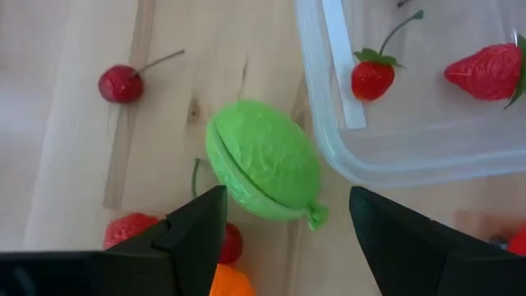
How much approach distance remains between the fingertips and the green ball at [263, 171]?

In the pointing direction, the distance still to close between the jaws and the green ball at [263, 171] is 1.4cm.

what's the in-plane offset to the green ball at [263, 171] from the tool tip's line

Aiming the tool tip at the green ball at [263, 171] without moving forward requires 1.1cm left and 0.5cm up.

